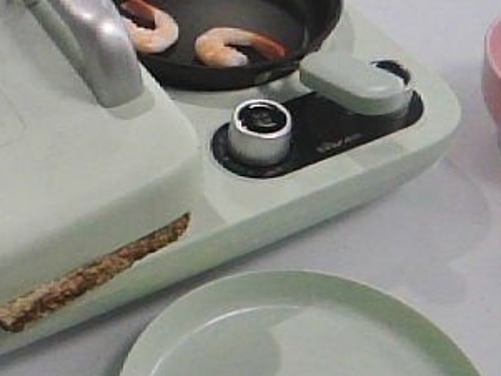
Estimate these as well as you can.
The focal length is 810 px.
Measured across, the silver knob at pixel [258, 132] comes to 1.3 inches.
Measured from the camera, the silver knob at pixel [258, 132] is 16.9 inches away.
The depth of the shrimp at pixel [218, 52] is 19.4 inches.
